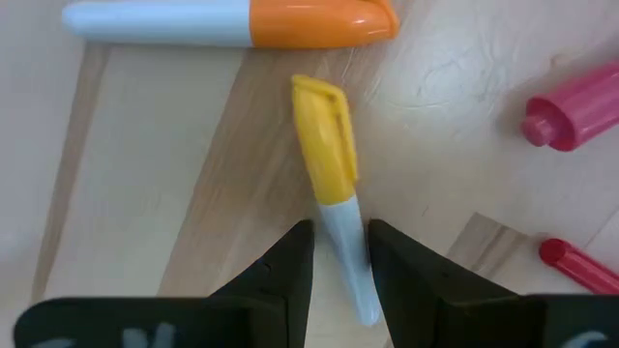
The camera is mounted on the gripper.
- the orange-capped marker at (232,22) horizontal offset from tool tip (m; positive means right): -0.03
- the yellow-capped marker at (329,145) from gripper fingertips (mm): 38
